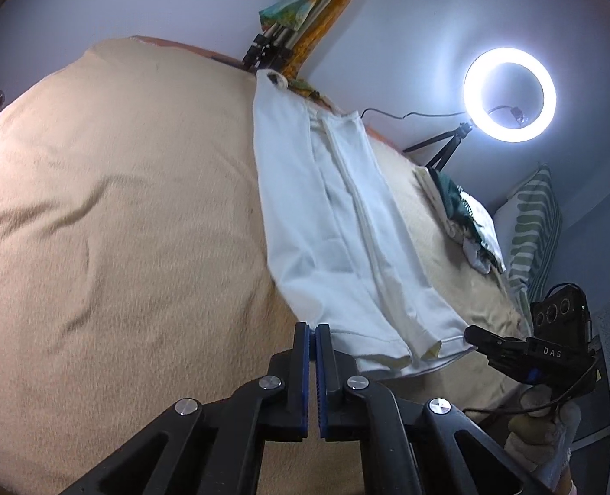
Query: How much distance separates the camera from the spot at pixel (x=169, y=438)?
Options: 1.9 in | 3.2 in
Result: 1.9 in
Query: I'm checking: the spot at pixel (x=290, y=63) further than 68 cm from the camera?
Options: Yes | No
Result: No
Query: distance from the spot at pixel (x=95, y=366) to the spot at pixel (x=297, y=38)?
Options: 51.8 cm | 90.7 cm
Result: 51.8 cm
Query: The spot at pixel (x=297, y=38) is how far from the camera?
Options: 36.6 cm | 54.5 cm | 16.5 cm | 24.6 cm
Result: 36.6 cm
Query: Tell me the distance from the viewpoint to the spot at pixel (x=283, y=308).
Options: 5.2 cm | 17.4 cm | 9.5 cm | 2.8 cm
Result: 17.4 cm
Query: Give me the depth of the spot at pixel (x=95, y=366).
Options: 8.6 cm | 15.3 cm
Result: 8.6 cm
